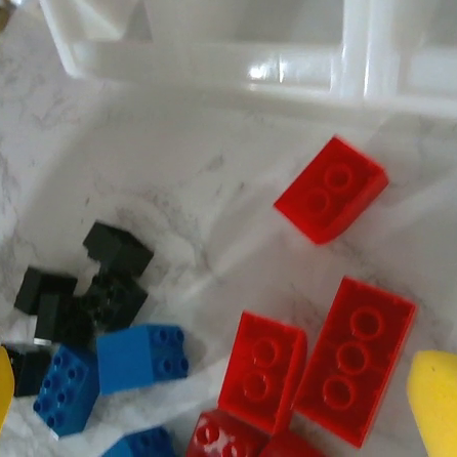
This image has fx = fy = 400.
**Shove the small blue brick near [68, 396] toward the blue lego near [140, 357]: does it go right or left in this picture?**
right

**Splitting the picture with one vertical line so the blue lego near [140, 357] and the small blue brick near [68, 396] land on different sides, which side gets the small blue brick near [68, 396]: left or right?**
left

